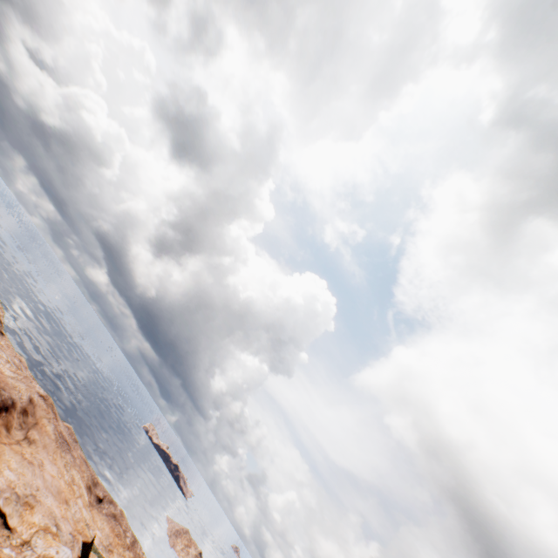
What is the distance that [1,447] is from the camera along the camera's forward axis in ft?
68.7

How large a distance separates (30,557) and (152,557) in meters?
68.7

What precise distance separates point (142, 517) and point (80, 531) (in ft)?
219

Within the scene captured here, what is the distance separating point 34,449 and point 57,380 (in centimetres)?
6509

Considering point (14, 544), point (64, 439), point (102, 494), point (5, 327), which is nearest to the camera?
point (14, 544)

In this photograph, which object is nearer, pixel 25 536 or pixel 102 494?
pixel 25 536

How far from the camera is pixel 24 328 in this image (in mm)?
77250

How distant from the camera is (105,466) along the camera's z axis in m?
72.6

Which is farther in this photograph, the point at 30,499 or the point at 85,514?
the point at 85,514

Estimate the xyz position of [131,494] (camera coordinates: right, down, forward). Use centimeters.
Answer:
(-4098, 5984, 7738)

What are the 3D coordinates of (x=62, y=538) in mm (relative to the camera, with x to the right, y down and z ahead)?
(-17558, 21020, 22609)

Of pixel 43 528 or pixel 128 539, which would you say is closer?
pixel 43 528

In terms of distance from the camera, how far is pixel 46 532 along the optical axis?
67.7 ft

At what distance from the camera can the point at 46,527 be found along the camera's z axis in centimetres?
2108

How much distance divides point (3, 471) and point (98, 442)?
72535 millimetres

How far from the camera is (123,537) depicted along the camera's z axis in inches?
1496

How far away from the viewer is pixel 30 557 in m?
17.9

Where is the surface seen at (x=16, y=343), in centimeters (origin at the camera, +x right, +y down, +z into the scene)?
(-6224, 1517, 6606)

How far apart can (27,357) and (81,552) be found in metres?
59.4

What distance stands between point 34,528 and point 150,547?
69.4 meters

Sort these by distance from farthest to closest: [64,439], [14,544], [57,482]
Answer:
[64,439]
[57,482]
[14,544]

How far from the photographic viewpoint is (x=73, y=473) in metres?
30.3

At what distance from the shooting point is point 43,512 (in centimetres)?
2178
